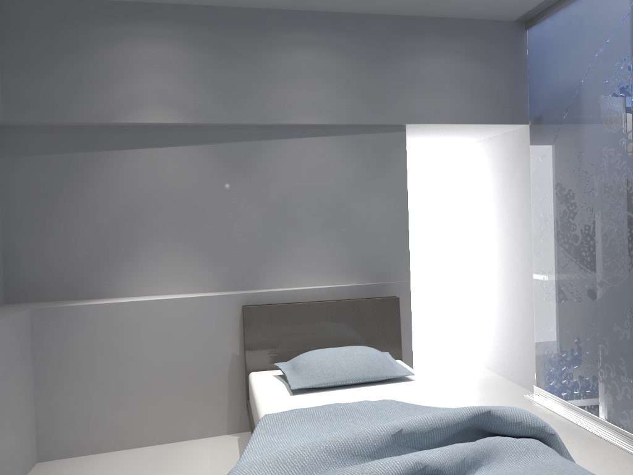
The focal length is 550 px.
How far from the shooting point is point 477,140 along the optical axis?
15.5 ft

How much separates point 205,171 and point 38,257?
3.82ft

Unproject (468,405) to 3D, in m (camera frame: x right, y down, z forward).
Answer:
(1.08, 1.19, 3.90)

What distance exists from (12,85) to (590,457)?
3.94 metres

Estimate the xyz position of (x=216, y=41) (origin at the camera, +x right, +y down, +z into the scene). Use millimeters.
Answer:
(-646, -1262, 3525)

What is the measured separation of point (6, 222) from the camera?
3.38 m

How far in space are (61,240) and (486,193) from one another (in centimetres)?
334

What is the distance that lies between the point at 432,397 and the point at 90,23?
2956 millimetres

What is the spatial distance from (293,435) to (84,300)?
1828 millimetres

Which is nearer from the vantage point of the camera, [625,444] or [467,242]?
[625,444]

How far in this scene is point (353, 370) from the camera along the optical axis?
3.03 meters

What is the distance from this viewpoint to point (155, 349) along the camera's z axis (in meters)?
3.37

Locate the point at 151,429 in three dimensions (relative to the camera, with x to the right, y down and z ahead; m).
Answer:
(-1.02, 1.18, 3.37)

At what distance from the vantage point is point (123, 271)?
3.52 m

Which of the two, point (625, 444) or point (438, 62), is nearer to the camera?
point (625, 444)

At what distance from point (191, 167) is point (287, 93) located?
2.63 feet

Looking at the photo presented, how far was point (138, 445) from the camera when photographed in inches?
132

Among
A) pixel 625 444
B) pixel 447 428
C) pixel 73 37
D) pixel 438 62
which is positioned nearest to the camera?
pixel 447 428

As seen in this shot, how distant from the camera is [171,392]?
3.40 metres

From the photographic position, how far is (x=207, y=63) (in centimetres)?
352

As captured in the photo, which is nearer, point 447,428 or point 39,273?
point 447,428

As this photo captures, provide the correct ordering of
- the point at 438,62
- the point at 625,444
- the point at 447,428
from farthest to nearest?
the point at 438,62 → the point at 625,444 → the point at 447,428

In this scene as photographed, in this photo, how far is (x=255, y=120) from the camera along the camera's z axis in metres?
3.59
